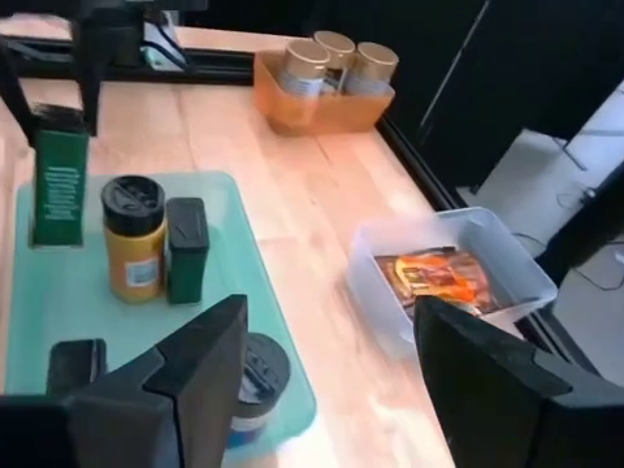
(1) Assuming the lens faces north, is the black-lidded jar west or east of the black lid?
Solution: East.
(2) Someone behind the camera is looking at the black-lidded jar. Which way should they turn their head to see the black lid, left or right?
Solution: Left.
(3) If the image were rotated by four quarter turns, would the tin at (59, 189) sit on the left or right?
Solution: Left.
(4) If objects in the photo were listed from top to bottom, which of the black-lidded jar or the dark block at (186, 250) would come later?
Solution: The black-lidded jar.
